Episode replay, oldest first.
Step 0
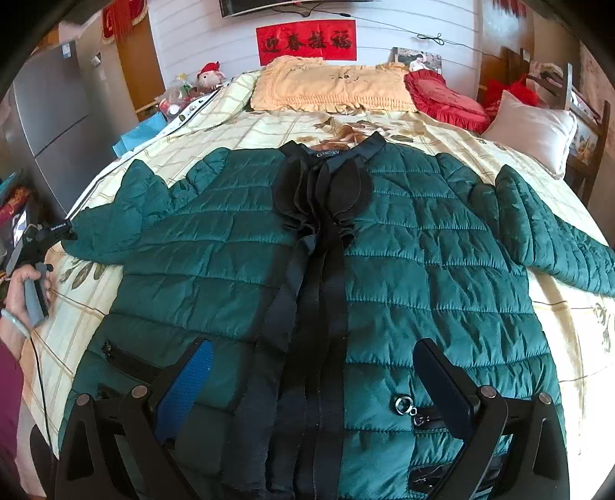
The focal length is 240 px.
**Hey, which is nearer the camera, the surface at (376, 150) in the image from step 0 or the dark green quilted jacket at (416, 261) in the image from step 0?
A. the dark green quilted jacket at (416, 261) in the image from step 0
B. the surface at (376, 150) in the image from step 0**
A

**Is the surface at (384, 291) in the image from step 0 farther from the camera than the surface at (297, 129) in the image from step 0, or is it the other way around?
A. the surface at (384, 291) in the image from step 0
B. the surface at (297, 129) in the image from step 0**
B

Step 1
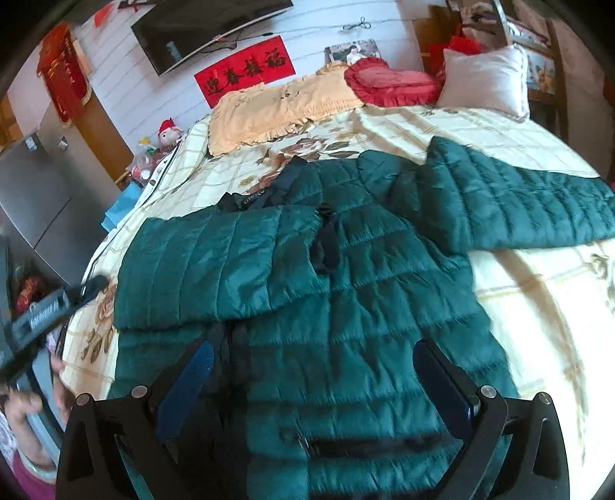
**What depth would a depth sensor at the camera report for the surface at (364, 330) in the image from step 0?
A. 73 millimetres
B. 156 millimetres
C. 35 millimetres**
B

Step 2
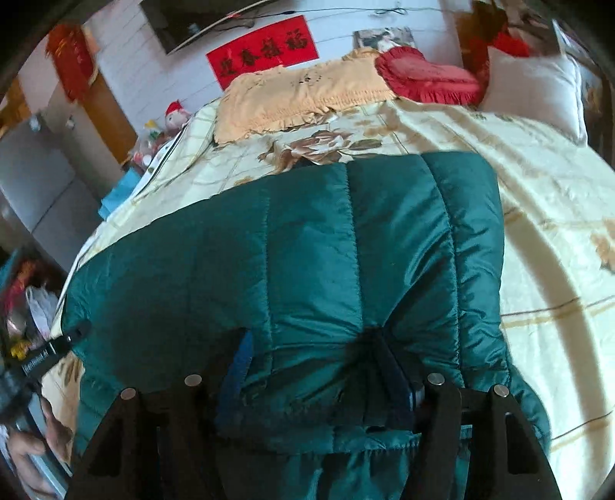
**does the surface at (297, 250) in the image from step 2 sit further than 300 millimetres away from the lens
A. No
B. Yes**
A

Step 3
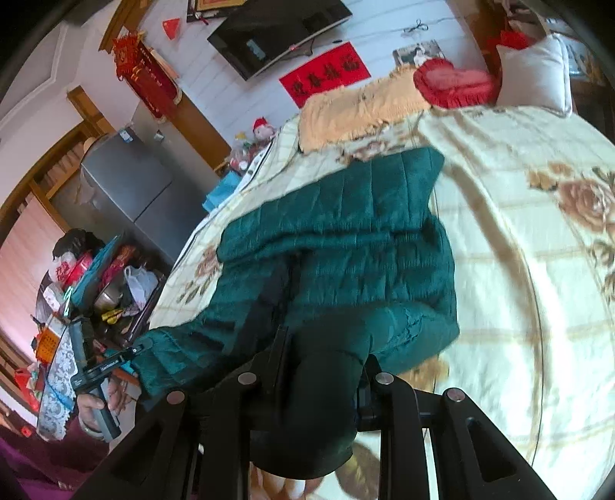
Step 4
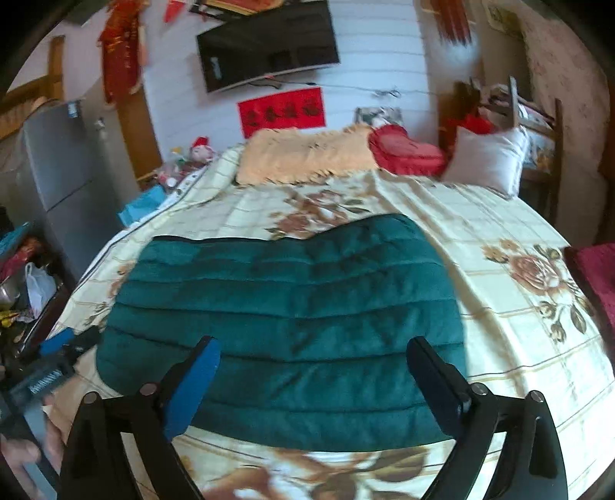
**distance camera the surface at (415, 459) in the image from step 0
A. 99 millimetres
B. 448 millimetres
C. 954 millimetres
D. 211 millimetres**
A

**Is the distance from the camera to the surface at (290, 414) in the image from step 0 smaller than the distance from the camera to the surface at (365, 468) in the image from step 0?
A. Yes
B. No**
B

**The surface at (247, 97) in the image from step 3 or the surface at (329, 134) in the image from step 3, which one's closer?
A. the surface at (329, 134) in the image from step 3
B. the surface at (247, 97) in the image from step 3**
A

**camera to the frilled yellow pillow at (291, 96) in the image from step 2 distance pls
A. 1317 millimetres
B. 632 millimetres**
B

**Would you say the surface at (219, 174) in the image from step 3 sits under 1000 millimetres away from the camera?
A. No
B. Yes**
A

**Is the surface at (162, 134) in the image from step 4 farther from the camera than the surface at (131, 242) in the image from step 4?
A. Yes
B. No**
A

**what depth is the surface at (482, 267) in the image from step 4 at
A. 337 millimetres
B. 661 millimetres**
A

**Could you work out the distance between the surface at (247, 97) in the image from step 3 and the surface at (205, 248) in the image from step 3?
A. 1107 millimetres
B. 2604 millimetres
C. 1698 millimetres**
A

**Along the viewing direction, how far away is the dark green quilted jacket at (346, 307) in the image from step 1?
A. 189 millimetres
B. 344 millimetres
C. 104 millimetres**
A

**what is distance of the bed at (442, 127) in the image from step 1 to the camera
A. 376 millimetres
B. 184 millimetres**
A

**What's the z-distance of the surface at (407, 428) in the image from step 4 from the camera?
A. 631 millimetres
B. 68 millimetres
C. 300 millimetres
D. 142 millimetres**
D

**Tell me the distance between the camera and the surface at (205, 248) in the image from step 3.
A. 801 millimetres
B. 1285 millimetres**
A

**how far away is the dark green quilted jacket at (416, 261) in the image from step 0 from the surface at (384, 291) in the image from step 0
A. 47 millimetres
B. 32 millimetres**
A

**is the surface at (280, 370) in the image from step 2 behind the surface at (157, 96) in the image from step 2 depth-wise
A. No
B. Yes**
A

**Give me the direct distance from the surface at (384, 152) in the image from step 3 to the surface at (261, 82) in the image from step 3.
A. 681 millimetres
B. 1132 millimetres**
B

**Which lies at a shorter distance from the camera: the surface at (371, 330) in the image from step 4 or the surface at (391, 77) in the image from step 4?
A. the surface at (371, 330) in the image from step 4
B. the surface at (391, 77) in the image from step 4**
A

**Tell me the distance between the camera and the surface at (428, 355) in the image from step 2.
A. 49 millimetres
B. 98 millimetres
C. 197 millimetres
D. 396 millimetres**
B

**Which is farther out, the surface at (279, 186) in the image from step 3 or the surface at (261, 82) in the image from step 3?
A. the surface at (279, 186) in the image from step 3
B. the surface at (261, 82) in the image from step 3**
B

